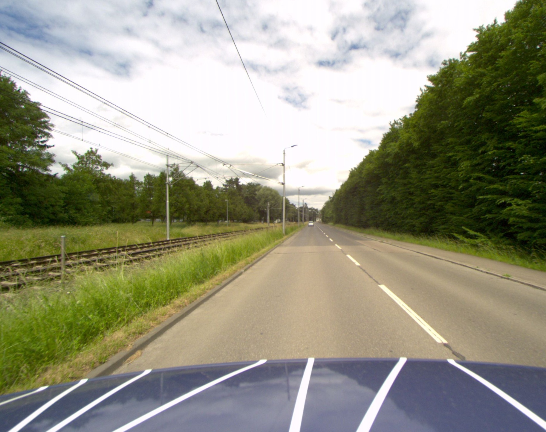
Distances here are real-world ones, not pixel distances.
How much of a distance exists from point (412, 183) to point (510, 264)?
49.6 ft

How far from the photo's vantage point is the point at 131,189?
5987 cm

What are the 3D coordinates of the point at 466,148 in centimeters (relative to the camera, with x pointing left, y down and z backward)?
(-1100, -378, -1396)

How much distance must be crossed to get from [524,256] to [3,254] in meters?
24.9

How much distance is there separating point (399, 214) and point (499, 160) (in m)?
16.2

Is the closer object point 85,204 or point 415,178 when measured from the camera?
point 415,178

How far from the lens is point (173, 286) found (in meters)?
5.95

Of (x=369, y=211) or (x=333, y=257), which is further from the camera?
(x=369, y=211)

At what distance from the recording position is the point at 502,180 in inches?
477

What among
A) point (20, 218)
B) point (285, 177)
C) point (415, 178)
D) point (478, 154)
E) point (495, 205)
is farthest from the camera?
point (20, 218)

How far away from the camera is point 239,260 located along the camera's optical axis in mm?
10812

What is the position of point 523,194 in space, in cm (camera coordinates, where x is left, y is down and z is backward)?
(-1151, -98, -1092)

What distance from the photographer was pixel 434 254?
39.3 feet

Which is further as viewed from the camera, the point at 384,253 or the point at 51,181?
the point at 51,181

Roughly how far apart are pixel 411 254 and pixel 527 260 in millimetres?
4598

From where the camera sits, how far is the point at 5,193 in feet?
101

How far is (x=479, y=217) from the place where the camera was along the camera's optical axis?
14.1 metres

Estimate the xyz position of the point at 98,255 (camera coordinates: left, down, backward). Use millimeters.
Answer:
(8327, 1978, -14722)

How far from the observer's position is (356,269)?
8.60 m

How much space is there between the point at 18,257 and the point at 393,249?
2027 cm

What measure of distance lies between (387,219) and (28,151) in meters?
38.4

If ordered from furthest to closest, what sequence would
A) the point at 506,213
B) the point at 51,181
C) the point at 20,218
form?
1. the point at 51,181
2. the point at 20,218
3. the point at 506,213

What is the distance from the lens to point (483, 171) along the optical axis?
13359mm
